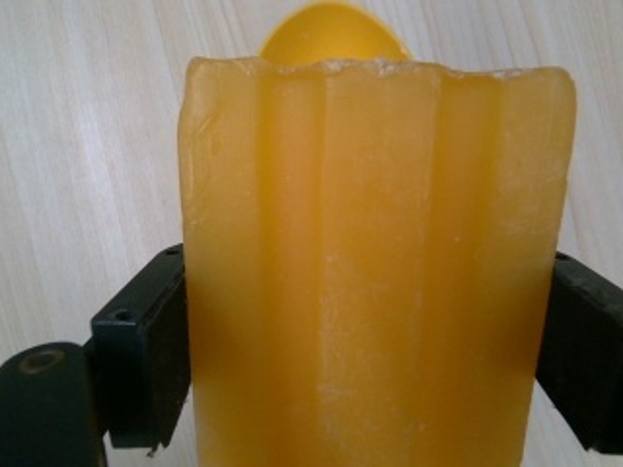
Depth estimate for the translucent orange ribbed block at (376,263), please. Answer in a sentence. It's about 7.1 cm away.
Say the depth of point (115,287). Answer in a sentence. I'd estimate 20.2 cm.
